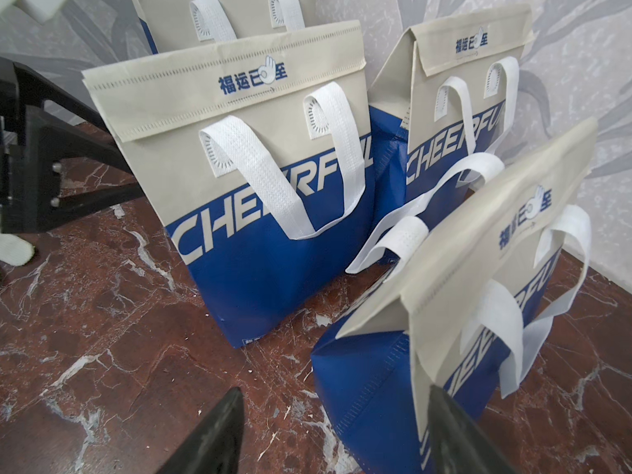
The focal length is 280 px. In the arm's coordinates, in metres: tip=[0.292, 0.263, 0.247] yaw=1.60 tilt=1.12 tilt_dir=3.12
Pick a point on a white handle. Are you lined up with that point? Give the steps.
White handle: pixel (209, 18)
Going straight down, the gripper lands at: (312, 445)
Offset right in the picture ~ -0.132 m
Offset up in the picture ~ 0.327 m
Picture right, in the arm's axes = (cos(yaw), sin(yaw)) = (cos(1.60), sin(1.60)) = (-0.029, 1.000)
Picture up, in the arm's axes = (-sin(yaw), cos(yaw)) = (-1.000, -0.029)
Move = offset right * picture right + offset up * picture up = -0.132 * (-0.029, 1.000) + 0.327 * (-1.000, -0.029) = (-0.323, -0.141) m
Target = tip + move = (0.292, 0.263) + (-0.323, -0.141) = (-0.031, 0.122) m
Length of the move = sqrt((-0.323)**2 + (-0.141)**2) = 0.352 m
Lined up (within 0.02 m)? 0.352 >= 0.02, so no
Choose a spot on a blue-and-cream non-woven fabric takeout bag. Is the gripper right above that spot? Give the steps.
Blue-and-cream non-woven fabric takeout bag: pixel (443, 88)
Going straight down, the gripper lands at: (312, 445)
Offset right in the picture ~ 0.101 m
Offset up in the picture ~ 0.243 m
Picture right, in the arm's axes = (cos(yaw), sin(yaw)) = (cos(1.60), sin(1.60)) = (-0.029, 1.000)
Picture up, in the arm's axes = (-sin(yaw), cos(yaw)) = (-1.000, -0.029)
Move = offset right * picture right + offset up * picture up = 0.101 * (-0.029, 1.000) + 0.243 * (-1.000, -0.029) = (-0.246, 0.094) m
Target = tip + move = (0.292, 0.263) + (-0.246, 0.094) = (0.046, 0.357) m
Length of the move = sqrt((-0.246)**2 + 0.094**2) = 0.263 m
Lined up (within 0.02 m)? 0.263 >= 0.02, so no
